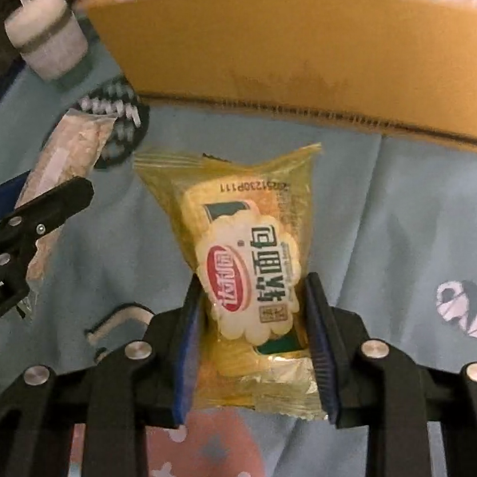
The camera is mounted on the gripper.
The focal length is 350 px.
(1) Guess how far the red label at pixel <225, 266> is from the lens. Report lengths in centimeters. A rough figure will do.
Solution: Roughly 10 centimeters.
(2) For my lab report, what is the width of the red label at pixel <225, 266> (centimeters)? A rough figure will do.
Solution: Maybe 1 centimeter.
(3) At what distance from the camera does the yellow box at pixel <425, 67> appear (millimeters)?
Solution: About 179 millimeters from the camera.
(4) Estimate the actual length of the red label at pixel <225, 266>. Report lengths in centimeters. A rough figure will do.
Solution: around 2 centimeters
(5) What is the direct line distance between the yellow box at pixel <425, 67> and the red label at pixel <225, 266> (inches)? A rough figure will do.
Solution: I get 6 inches.
